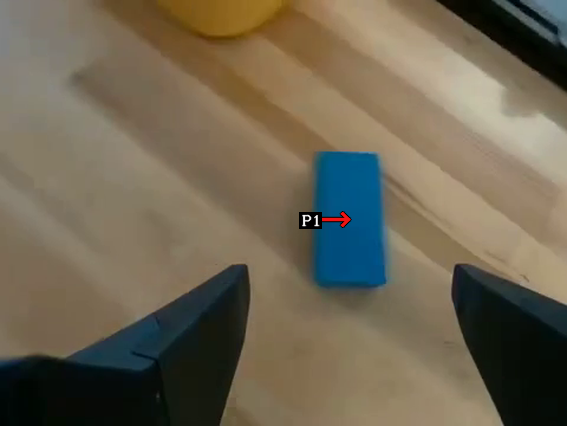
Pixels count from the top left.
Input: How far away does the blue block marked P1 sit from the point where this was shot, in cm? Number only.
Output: 16.7
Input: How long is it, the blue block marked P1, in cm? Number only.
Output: 6.1
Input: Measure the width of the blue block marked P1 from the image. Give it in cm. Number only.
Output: 3.1
